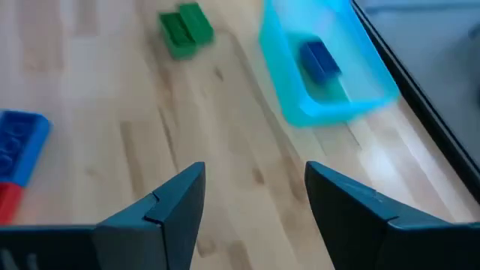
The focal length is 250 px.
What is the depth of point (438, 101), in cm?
175.6
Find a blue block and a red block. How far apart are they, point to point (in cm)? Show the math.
Blue block: at (24, 126), depth ≈ 21.7 cm
Red block: at (13, 192), depth ≈ 19.9 cm
Gap in the image plane ≈ 5.5 cm
Depth gap = 21.7 - 19.9 = 1.8 cm
Total distance = √(gap in the image plane² + depth gap²) = √(5.5² + 1.8²) = 5.8 cm
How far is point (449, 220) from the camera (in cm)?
29.7
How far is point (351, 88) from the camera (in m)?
0.342
